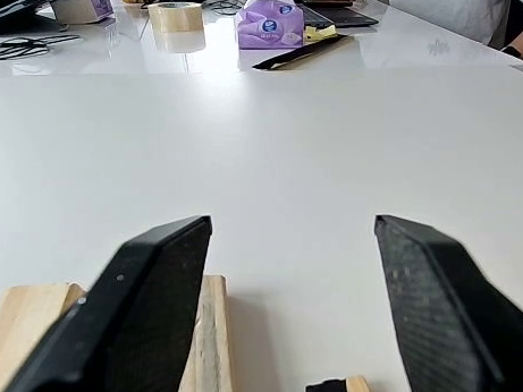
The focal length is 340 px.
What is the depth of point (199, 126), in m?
0.345
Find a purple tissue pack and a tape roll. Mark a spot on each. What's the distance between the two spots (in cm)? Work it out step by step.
Purple tissue pack: at (270, 23), depth ≈ 57.7 cm
Tape roll: at (177, 16), depth ≈ 70.7 cm
Gap in the image plane ≈ 22.0 cm
Depth gap = 70.7 − 57.7 = 13.0 cm
Distance = √(gap in the image plane² + depth gap²) = √(22.0² + 13.0²) = 25.6 cm
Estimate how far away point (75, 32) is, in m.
0.699
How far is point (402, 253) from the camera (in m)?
0.083
